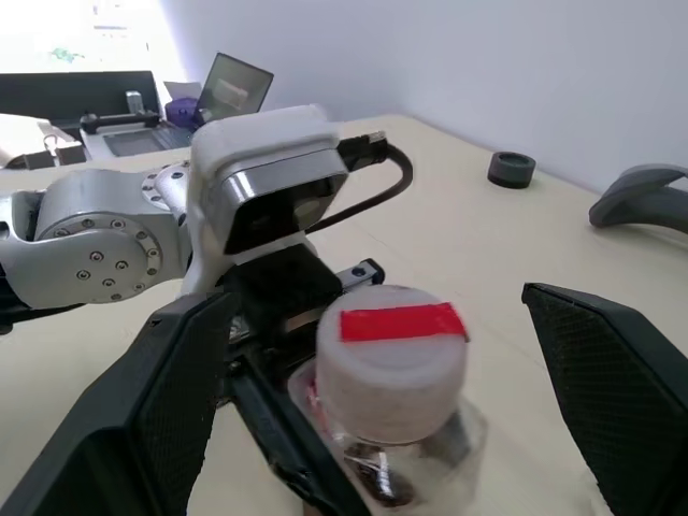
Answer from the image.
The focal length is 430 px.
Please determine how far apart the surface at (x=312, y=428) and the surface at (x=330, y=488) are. 0.019 m.
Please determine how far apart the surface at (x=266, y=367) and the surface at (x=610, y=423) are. 0.117 m.
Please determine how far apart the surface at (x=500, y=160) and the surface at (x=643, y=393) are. 0.626 m.
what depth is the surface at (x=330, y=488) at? 0.126 m.
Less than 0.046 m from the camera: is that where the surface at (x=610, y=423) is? No.
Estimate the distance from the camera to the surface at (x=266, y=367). 0.161 m.
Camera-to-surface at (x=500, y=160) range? 0.634 m.
